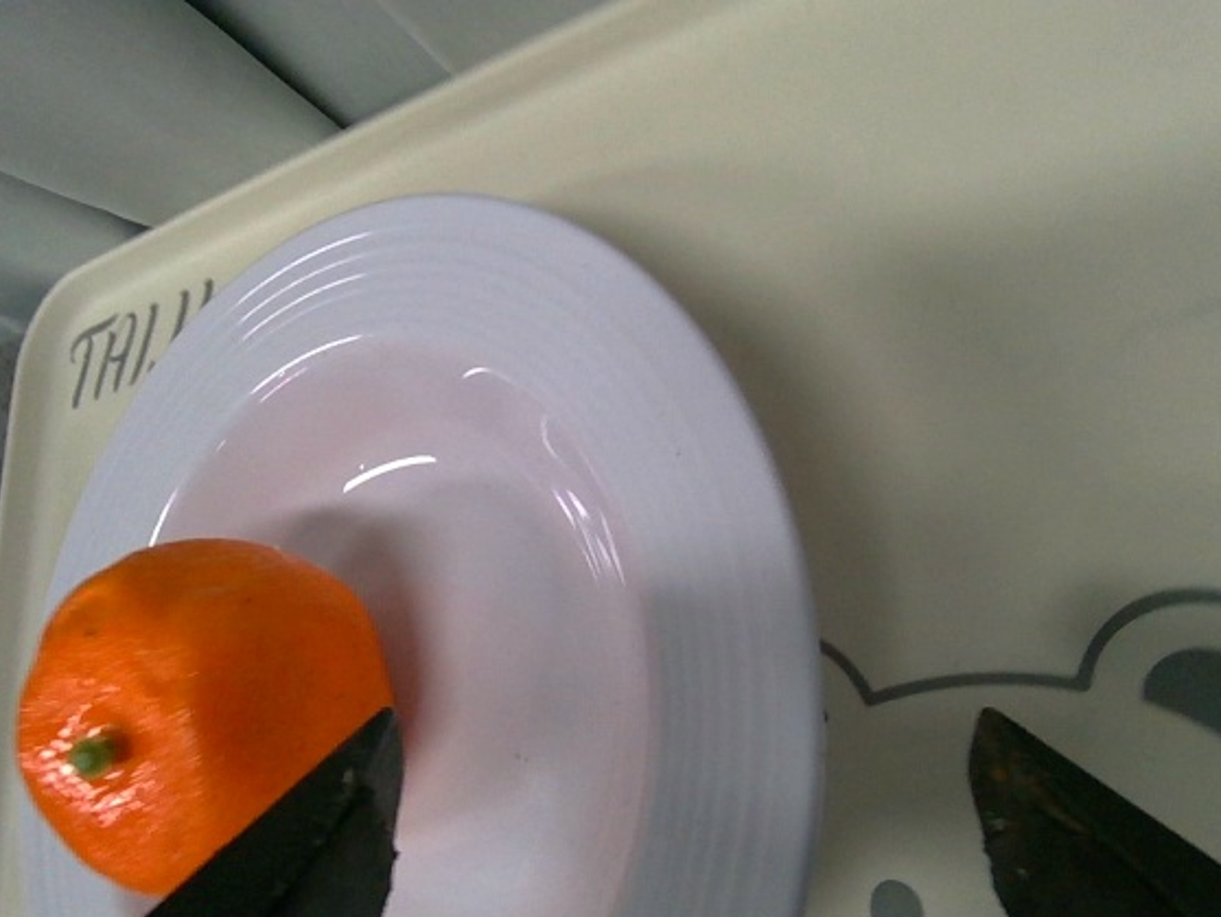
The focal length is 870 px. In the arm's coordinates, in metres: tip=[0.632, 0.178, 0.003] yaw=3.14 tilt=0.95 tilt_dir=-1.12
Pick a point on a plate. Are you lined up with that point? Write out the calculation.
Plate: pixel (620, 659)
Going straight down, the gripper lands at: (801, 753)
Offset right in the image ≈ -0.049 m
Offset up in the image ≈ 0.022 m
Image right, in the arm's axes = (cos(yaw), sin(yaw)) = (cos(3.14), sin(3.14)) = (-1.000, 0.002)
Image up, in the arm's axes = (-sin(yaw), cos(yaw)) = (-0.002, -1.000)
Move = offset right * image right + offset up * image up = -0.049 * (-1.000, 0.002) + 0.022 * (-0.002, -1.000) = (0.049, -0.022) m
New position = tip + move = (0.632, 0.178) + (0.049, -0.022) = (0.681, 0.156) m
Length of the move = sqrt(0.049^2 + (-0.022)^2) = 0.054 m
Lined up (within 0.02 m)? 0.054 >= 0.02, so no
